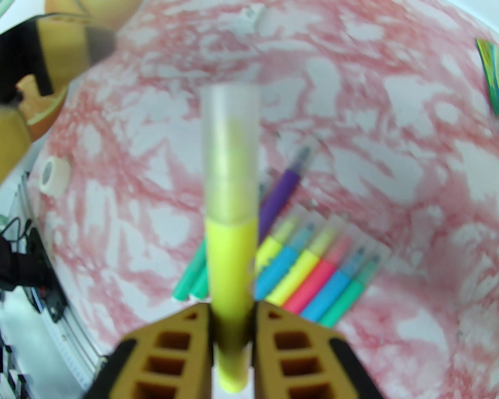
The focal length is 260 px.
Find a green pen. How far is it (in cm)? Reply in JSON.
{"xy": [369, 269], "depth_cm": 17.5}
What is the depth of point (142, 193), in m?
0.293
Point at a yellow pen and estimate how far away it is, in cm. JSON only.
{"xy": [229, 106], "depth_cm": 5.9}
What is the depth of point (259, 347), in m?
0.060
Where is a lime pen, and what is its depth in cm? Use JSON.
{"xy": [310, 256], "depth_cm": 19.1}
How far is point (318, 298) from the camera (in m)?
0.179
